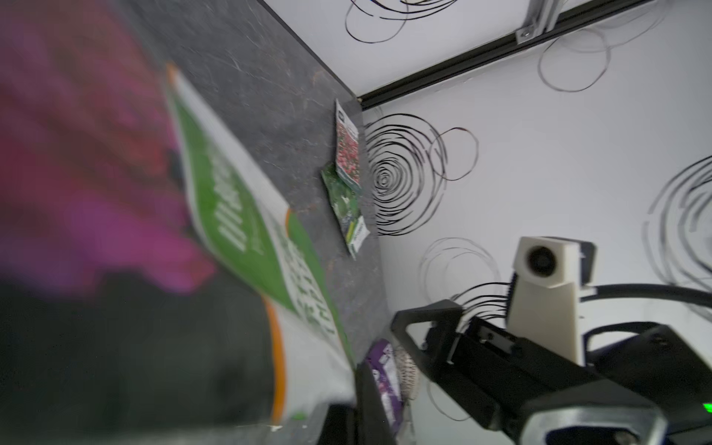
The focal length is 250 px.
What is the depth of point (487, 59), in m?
0.580
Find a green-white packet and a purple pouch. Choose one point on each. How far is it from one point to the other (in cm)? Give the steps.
Green-white packet: at (342, 197), depth ~ 49.1 cm
Purple pouch: at (382, 362), depth ~ 50.6 cm
Difference across the image ~ 32.3 cm
Depth difference = 50.6 - 49.1 = 1.5 cm
Straight-line distance = sqrt(difference across the image**2 + depth difference**2) = sqrt(32.3**2 + 1.5**2) = 32.3 cm
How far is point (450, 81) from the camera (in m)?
0.630
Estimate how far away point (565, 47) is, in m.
0.530
